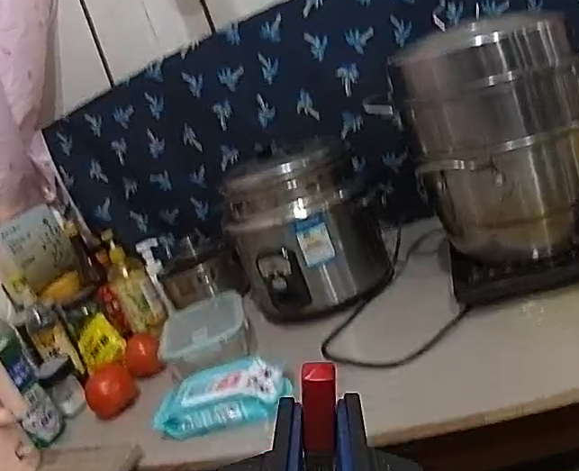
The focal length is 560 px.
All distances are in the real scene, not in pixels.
The spot at (430, 358) from the spot at (482, 26), distance?
Answer: 17.1 inches
closer one? the spot at (430, 358) / the spot at (329, 111)
Answer: The nearer one is the spot at (430, 358).
How far back from the lens is the spot at (480, 167)?
Answer: That's 27.0 inches.
For this image, determine the depth of the spot at (464, 200).
Answer: The spot at (464, 200) sits about 29.0 inches away.
Checking: how far is the spot at (480, 167) from the spot at (140, 4)?
Answer: About 35.3 inches, straight-line.
Could you estimate how far the spot at (140, 4) is from the camera?
Answer: That's 46.8 inches.
what is distance between the spot at (464, 200) and the spot at (235, 91)
Answer: Close to 21.9 inches.
how about the spot at (482, 26), is it farther than 10 inches from the camera
Answer: yep
